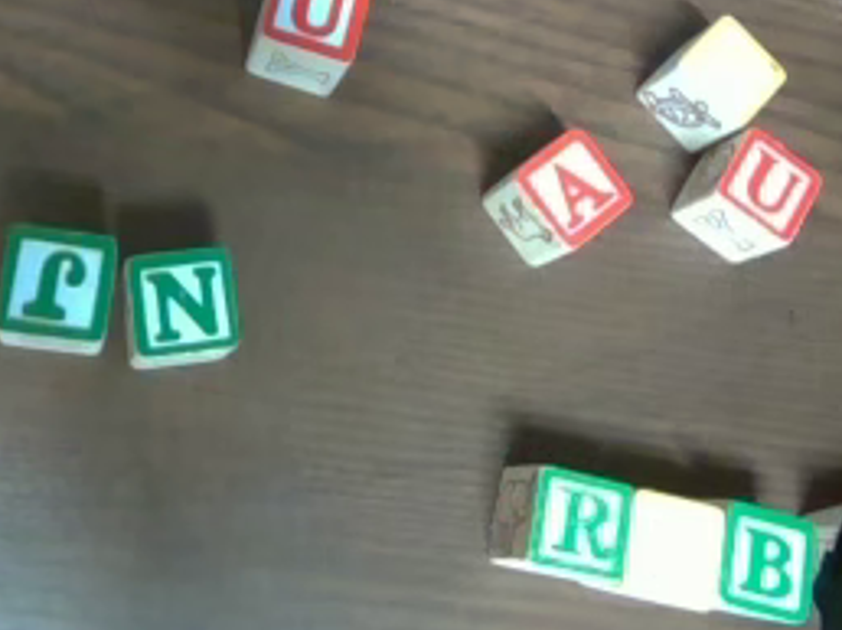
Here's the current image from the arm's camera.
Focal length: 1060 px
Prompt: Does the red-lettered cube at (562,194) fit in 0.06 metres of space side to side? True or false?
Response: True.

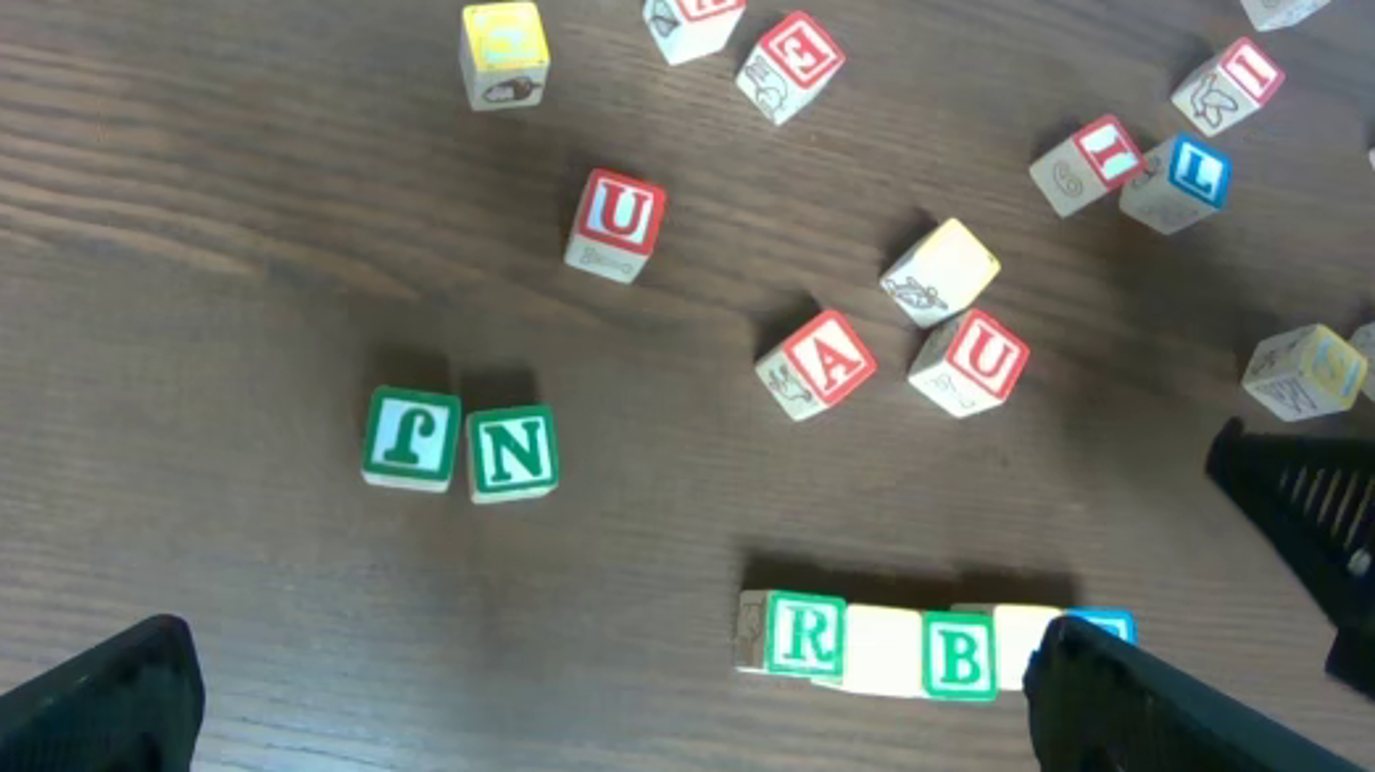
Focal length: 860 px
Prompt: Does the skewed yellow cube at (504,43) fit in 0.08 metres of space side to side? True or false?
Response: True.

